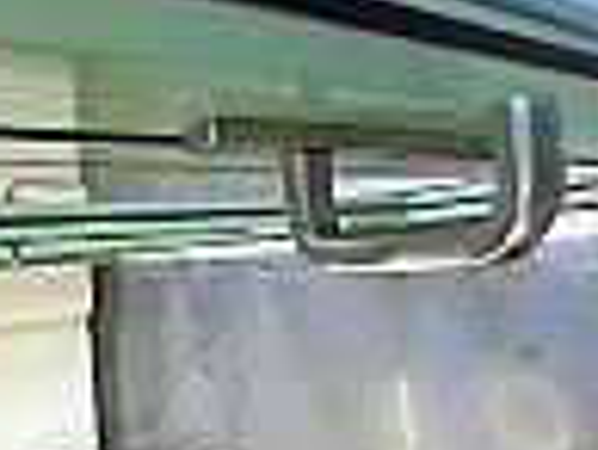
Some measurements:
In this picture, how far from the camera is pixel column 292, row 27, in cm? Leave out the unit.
16.6

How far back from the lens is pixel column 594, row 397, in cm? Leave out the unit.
123.7

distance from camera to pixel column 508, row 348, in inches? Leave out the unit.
56.6

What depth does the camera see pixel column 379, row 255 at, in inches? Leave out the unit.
10.5

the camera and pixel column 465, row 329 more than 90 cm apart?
yes

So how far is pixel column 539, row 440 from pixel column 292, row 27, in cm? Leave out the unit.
147.1

